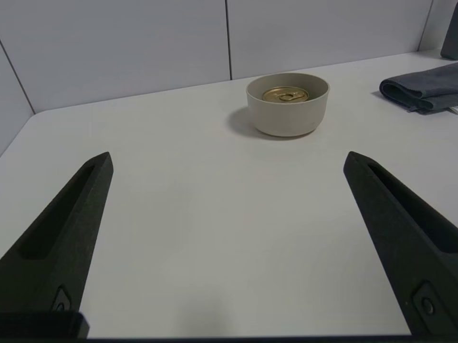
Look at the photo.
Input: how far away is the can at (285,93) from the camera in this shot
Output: 46.1 centimetres.
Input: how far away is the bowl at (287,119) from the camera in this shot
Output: 40.0 centimetres.
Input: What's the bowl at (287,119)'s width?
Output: 10.2 centimetres.
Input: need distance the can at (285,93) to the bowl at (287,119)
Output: 7.9 centimetres.
